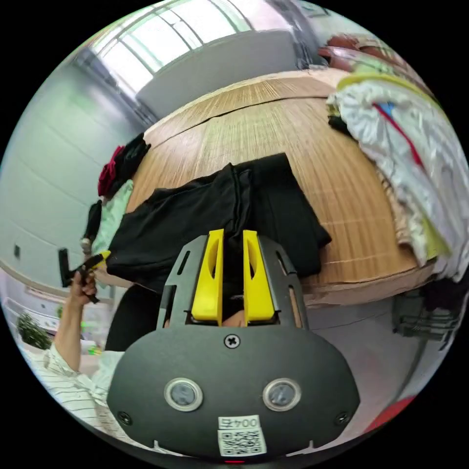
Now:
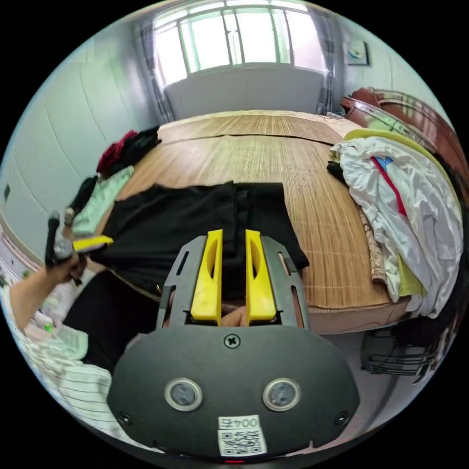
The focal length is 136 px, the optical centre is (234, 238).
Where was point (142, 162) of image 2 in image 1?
[139, 172]
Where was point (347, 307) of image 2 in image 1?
[376, 278]
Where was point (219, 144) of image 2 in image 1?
[207, 129]
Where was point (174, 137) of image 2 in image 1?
[162, 137]
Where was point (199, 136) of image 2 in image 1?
[185, 128]
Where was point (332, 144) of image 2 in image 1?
[327, 97]
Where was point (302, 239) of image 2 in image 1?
[320, 211]
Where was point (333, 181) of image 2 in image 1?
[339, 137]
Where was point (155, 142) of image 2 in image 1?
[145, 148]
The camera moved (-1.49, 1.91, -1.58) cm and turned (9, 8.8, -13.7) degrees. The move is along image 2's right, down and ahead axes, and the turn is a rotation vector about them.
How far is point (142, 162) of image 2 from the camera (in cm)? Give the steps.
In image 1: (139, 172)
Lens distortion: too large to triangulate
Depth ~ 66.3 cm
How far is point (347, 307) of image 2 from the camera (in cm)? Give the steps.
In image 1: (376, 278)
Lens distortion: too large to triangulate
Depth ~ 18.4 cm
